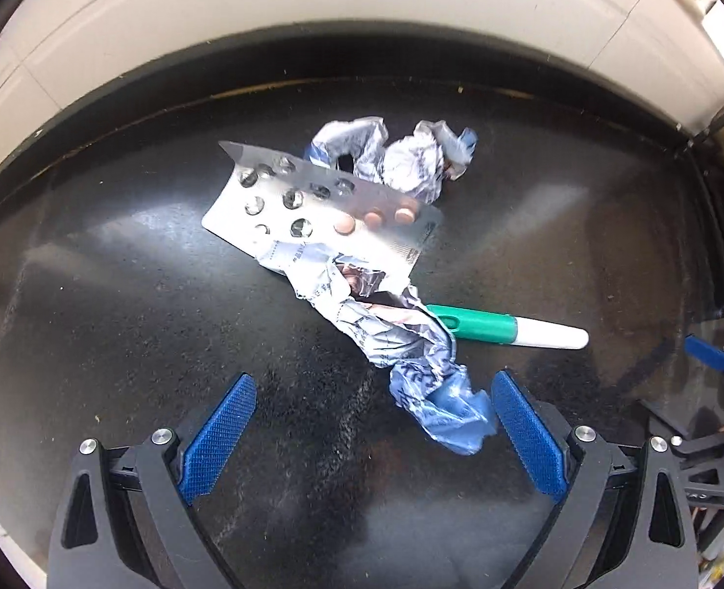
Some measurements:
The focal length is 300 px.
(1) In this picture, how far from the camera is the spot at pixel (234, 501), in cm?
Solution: ~14 centimetres.
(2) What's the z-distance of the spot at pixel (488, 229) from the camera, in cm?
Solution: ~18 centimetres.
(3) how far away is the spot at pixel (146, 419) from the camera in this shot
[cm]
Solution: ~15 centimetres.
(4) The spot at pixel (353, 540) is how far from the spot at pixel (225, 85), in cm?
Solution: ~32 centimetres.
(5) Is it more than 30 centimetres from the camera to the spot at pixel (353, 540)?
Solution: No.
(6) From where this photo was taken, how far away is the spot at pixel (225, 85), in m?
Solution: ~0.17 metres.
